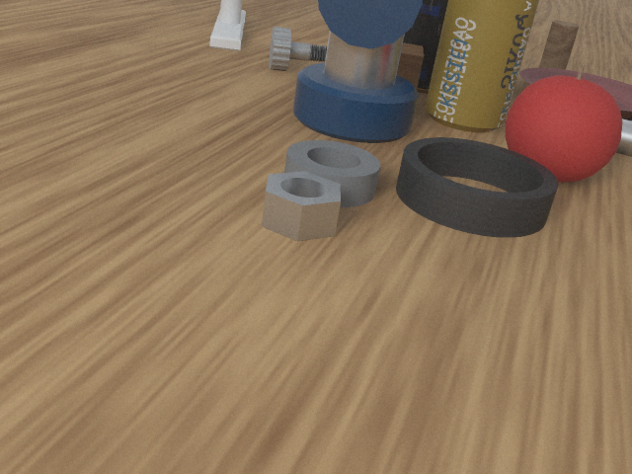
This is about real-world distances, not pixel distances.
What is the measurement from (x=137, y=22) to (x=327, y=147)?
408 millimetres

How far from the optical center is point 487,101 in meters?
0.531

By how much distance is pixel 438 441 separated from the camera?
232mm

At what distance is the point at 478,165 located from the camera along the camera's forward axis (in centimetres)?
45.0

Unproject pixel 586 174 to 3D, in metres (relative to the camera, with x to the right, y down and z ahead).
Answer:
(0.179, -0.041, 0.450)

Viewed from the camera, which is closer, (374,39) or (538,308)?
(538,308)

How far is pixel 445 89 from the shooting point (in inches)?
21.17

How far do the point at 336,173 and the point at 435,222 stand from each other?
63 mm

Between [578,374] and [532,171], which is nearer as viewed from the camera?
[578,374]

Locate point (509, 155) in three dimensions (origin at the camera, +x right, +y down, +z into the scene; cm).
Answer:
(12.4, -5.2, 43.7)

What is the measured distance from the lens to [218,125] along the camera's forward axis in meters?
0.478

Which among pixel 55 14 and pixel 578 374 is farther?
pixel 55 14

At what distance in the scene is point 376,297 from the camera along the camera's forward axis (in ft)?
1.009

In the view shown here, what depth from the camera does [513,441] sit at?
0.237m

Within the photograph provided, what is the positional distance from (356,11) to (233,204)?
17.1 centimetres

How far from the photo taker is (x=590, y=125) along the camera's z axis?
1.408 ft

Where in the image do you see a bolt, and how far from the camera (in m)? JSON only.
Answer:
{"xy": [291, 49], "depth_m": 0.621}

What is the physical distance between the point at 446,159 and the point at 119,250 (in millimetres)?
229
